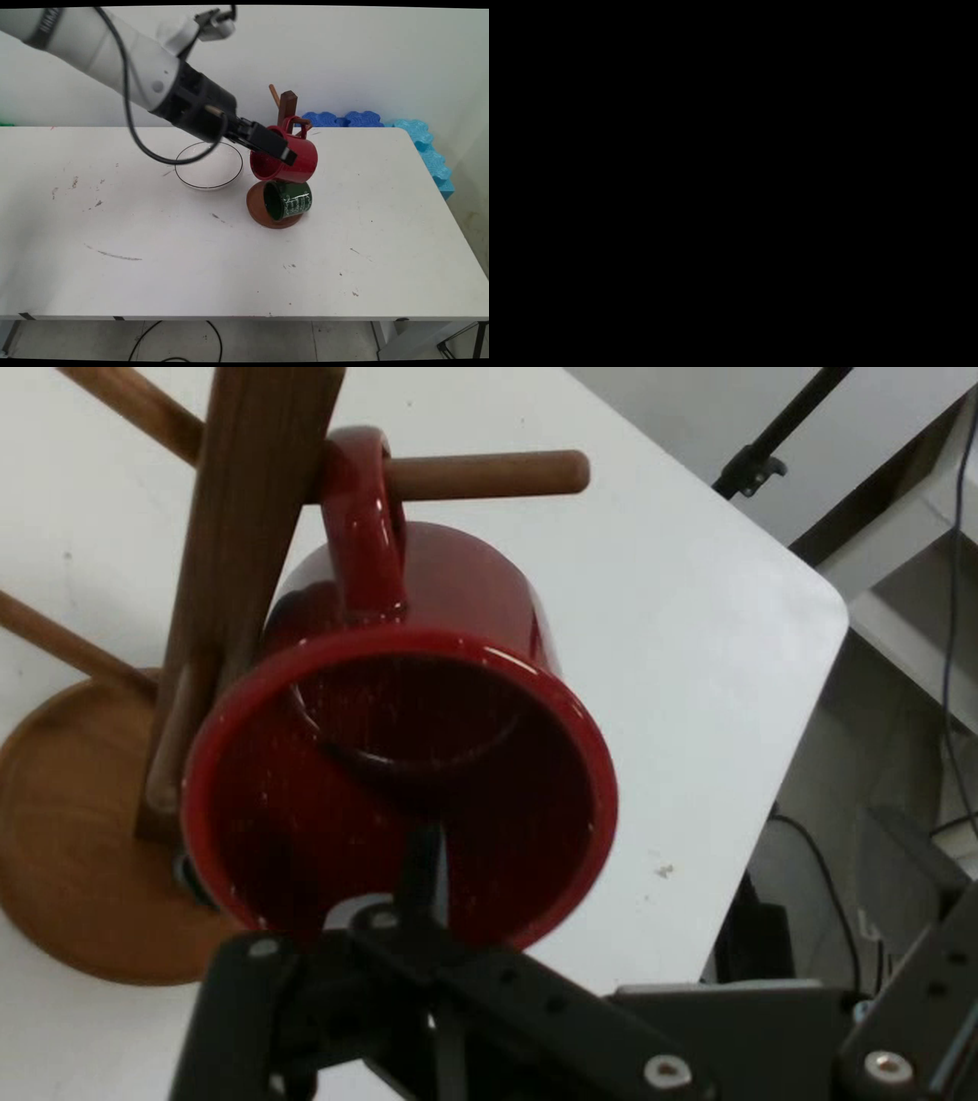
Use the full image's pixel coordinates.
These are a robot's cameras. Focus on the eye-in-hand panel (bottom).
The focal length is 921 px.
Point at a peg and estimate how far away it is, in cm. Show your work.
Location: (499, 473)
Opposite edges: (388, 480), (590, 472)
Span in pixels = √((590 - 388)² + (480 - 472)²) = 202 px
Actual span ≈ 4.3 cm
Distance = focal length × actual span / span in pixels = 921 × 4.3 / 202 = 19.6 cm
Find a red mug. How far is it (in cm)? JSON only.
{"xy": [461, 610], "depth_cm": 20.5}
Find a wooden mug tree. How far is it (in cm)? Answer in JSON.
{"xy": [252, 551], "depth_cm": 21.6}
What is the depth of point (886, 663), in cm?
153.6
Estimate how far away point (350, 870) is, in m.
0.26
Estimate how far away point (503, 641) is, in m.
0.20
